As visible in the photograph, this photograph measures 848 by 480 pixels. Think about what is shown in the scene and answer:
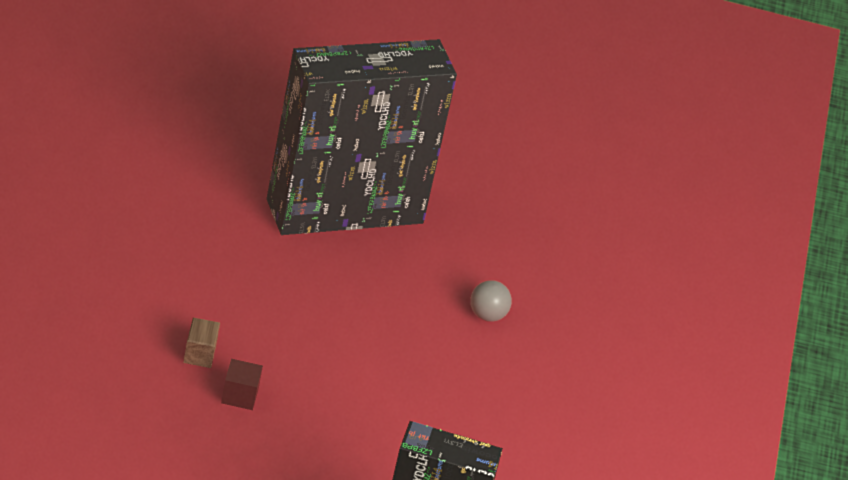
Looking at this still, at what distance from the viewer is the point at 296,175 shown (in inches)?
126.32

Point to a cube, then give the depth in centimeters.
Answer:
(241, 384), 303.9 centimeters

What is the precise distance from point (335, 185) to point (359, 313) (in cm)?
14.2

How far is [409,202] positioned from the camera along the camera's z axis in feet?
10.780

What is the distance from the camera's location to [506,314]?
3206mm

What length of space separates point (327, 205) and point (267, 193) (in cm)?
7.9

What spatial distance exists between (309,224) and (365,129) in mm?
134

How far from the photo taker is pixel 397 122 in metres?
3.201

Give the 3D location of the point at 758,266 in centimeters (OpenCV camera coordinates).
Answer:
(36.3, 2.9, 335.6)

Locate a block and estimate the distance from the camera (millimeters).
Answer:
(201, 342), 3073 millimeters

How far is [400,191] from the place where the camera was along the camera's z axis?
3.270 m

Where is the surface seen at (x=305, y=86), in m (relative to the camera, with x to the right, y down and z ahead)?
(-0.120, -0.156, 3.138)

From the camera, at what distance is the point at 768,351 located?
10.678 ft

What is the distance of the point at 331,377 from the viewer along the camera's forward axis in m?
3.113

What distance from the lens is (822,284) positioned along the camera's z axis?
4.614 meters

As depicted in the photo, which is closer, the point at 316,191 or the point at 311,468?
the point at 311,468

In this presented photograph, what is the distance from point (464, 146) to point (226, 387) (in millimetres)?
514

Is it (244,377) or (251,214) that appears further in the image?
(251,214)

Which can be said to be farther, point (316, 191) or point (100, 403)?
point (316, 191)
